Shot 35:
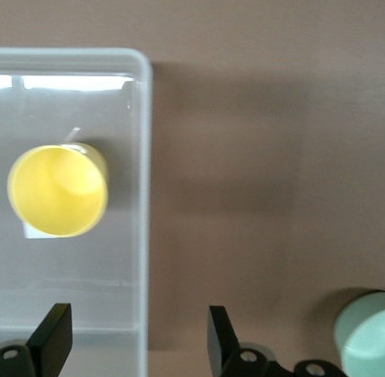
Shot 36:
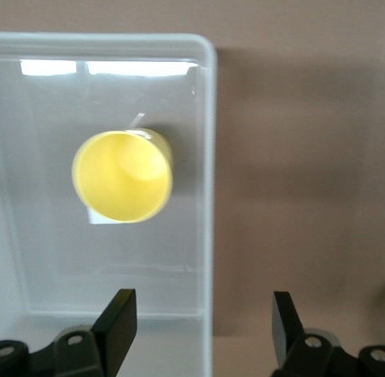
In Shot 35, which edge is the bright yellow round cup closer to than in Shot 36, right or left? Left
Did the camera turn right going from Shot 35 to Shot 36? No
